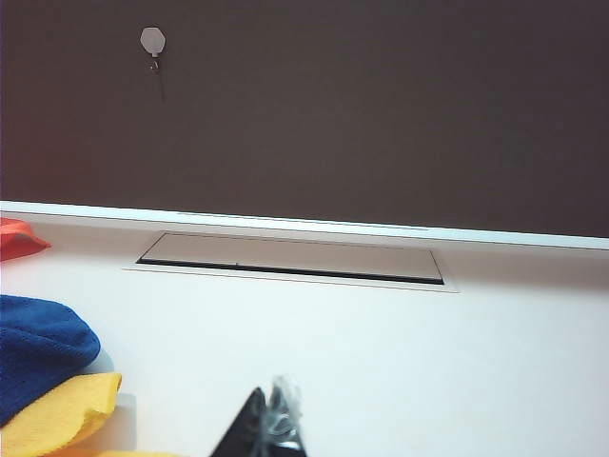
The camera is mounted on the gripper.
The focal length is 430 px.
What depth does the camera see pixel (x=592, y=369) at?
Its depth is about 383 mm.

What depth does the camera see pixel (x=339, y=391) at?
Its depth is about 347 mm.

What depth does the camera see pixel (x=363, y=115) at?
Its depth is about 567 mm.

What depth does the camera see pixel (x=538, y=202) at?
Its depth is about 599 mm.

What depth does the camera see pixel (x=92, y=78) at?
Its depth is about 571 mm.

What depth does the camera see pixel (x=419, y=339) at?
Its depth is about 415 mm.

